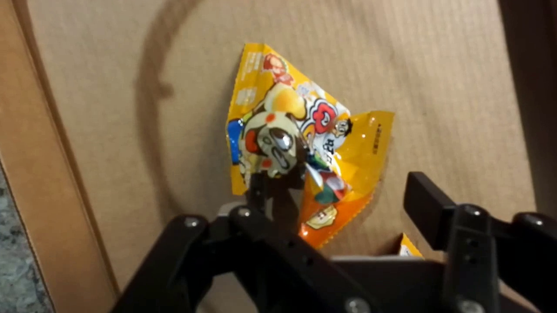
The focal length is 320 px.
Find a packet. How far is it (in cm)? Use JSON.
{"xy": [293, 128], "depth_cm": 14.4}
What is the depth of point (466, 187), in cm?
21.5
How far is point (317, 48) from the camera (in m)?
0.193
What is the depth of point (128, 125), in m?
0.181
